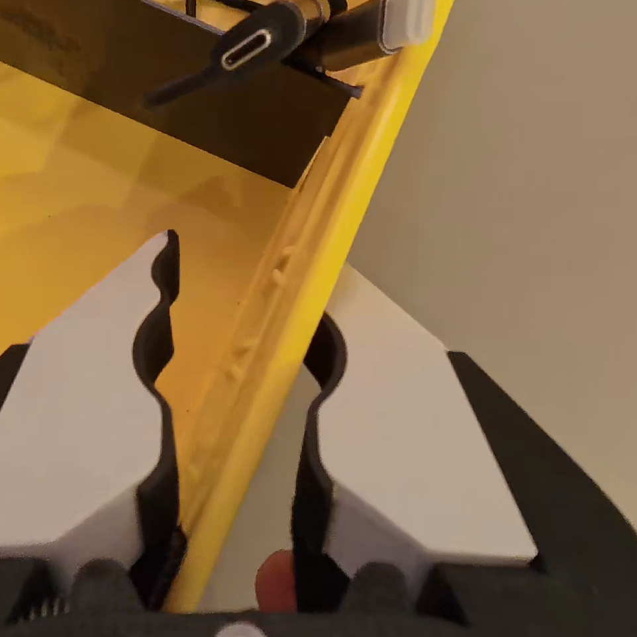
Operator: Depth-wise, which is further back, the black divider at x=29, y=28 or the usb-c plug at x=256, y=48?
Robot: black divider
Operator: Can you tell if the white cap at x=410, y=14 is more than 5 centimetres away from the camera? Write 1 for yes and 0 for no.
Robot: 1
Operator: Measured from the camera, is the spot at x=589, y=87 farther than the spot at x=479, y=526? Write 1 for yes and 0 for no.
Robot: 1
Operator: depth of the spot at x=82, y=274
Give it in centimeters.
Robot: 18
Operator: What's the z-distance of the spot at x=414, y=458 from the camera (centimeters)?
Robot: 8
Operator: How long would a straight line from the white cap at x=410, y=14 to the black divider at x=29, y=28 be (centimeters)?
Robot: 12
